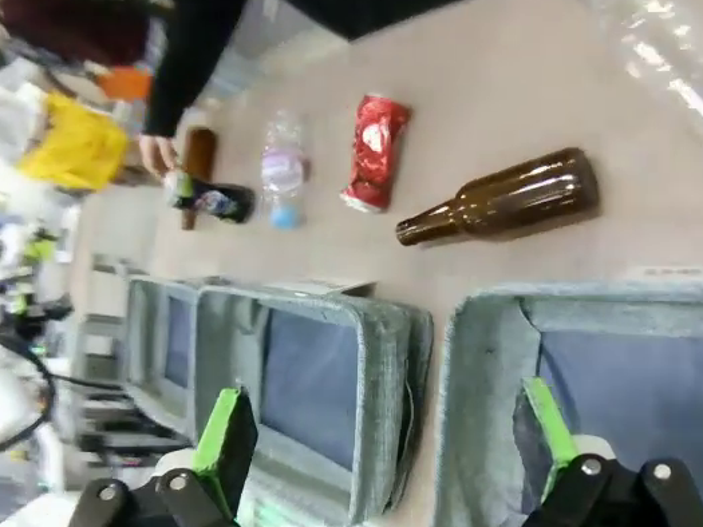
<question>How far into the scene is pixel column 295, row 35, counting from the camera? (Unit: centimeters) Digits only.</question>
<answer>239.7</answer>
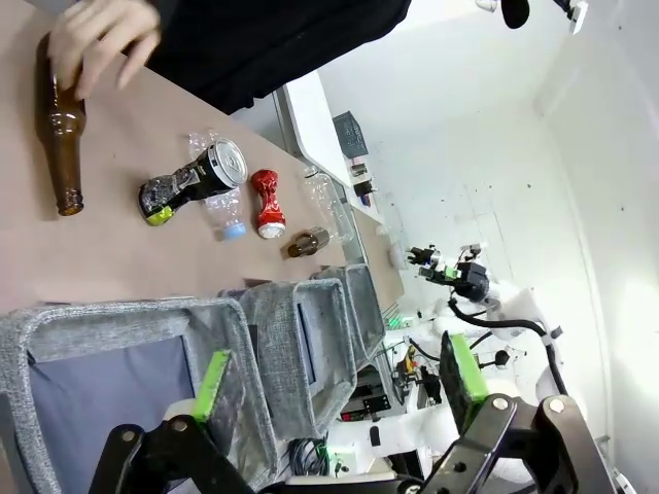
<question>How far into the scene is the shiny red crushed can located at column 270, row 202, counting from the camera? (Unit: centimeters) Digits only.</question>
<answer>68.2</answer>
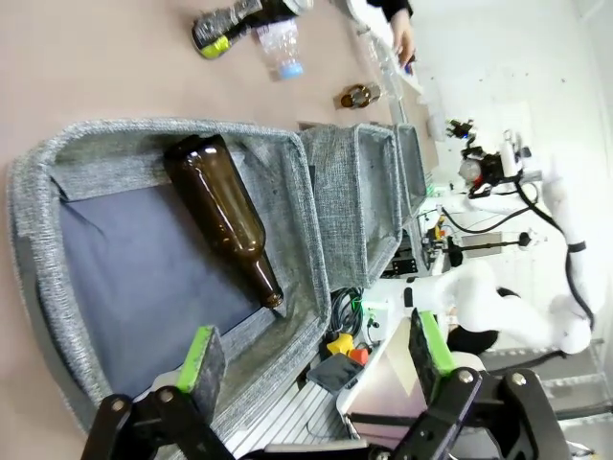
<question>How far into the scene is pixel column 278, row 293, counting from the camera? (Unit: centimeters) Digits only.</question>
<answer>37.7</answer>
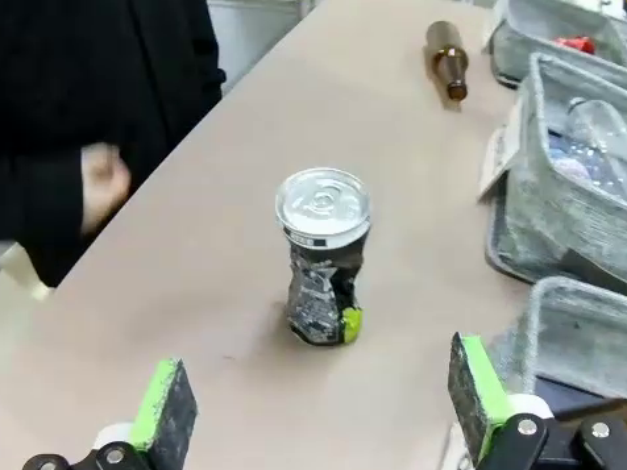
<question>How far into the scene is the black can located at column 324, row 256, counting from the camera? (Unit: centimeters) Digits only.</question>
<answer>25.7</answer>
